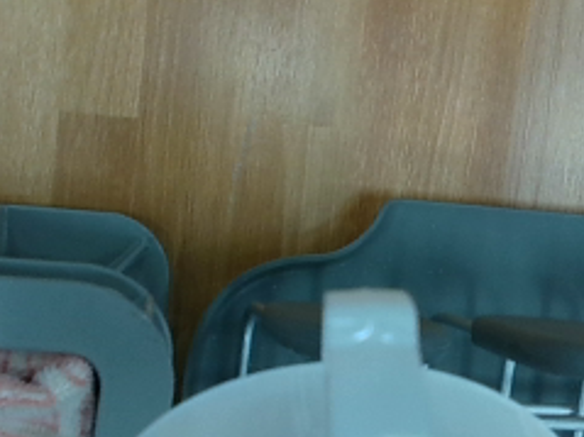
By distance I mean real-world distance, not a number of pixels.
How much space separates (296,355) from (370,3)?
13.5cm

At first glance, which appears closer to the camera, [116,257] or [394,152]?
[116,257]

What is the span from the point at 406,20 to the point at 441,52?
0.019 m

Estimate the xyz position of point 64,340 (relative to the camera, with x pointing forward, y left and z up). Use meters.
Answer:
(0.162, 0.048, -0.026)

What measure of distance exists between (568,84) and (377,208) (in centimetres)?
9.4

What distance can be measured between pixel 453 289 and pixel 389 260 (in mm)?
29

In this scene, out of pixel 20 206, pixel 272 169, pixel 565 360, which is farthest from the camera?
pixel 272 169

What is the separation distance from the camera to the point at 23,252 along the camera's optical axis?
0.260 m

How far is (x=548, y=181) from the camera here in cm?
30.5

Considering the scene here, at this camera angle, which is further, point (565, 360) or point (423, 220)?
point (423, 220)

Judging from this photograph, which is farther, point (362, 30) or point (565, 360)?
point (362, 30)

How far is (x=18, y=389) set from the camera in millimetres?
159

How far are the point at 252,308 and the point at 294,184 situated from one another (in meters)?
0.078

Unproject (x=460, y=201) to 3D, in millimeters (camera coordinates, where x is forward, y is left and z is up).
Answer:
(300, -68, 7)

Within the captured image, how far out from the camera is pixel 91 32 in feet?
0.876

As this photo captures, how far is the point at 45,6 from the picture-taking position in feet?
0.864

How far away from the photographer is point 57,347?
0.162 meters

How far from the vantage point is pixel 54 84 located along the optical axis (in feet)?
0.877

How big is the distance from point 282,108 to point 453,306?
3.91 inches

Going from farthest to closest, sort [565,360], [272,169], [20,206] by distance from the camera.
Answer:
[272,169], [20,206], [565,360]

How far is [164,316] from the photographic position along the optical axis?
27.4 cm

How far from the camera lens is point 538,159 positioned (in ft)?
0.995

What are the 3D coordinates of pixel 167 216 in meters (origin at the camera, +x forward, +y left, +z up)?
(0.280, 0.047, 0.001)
